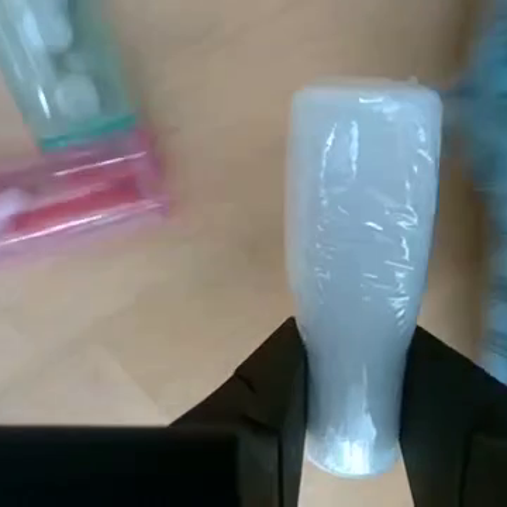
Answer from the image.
The estimated width of the white roll at pixel <362, 268> is 0.025 metres.
Along its longest axis, the white roll at pixel <362, 268> measures 0.073 metres.
